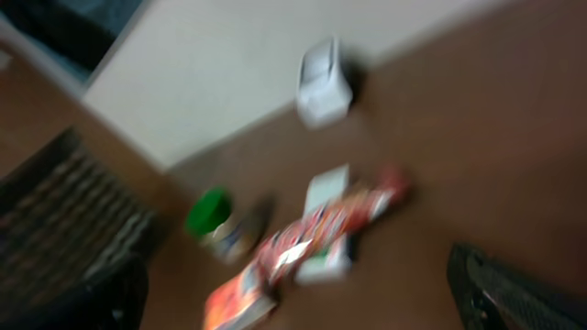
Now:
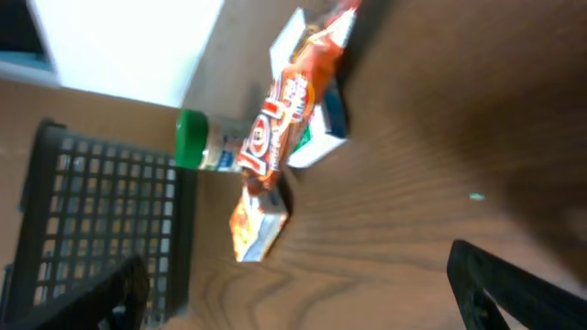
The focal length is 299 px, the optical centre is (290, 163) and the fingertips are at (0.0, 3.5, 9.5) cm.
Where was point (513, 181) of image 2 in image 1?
out of view
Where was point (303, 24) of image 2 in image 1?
[343, 180]
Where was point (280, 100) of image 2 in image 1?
[314, 226]
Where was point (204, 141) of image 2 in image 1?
[223, 219]
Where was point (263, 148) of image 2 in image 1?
[283, 256]
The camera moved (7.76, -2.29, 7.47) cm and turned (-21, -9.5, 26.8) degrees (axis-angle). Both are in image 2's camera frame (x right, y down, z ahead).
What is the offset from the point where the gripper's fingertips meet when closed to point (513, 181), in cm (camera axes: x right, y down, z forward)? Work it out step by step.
In image 1: out of view, so can't triangulate
Depth by eye: about 11.1 cm
Right of the camera = (x - centre x) * depth / focal length = (513 - 290) * 11.1 / 299 = 8.3 cm
Down from the camera = (y - centre y) * depth / focal length = (181 - 163) * 11.1 / 299 = 0.7 cm
From the fingertips = (right, down, depth) - fingertips = (8.3, 0.7, 11.1) - (0.0, 3.5, 9.5) = (8.3, -2.8, 1.6) cm
Would closing now pinch that exact spot? no
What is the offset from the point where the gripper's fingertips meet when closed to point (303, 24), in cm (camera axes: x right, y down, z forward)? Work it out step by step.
In image 1: (343, 180)
Lens distortion: small
Without the rotation = (343, 180) rotated by (21, 9.5, -26.8) degrees = (375, 27)
Disparity in x = 375 - 303 = 72 px
Pixels from centre = 375 - 290 = 85 px
Depth = (focal length * move right - pixels from centre * move ahead) / disparity = (299 * 7.76 - 85 * 7.47) / 72 = (2320.24 - 634.95) / 72 = 1685.29 / 72 = 23.4 cm
Right of the camera: about 1.0 cm
Down from the camera: about -11.0 cm
From the fingertips = (right, down, depth) - fingertips = (1.0, -11.0, 23.4) - (0.0, 3.5, 9.5) = (1.0, -14.5, 13.9) cm
Would closing now pinch that exact spot? no
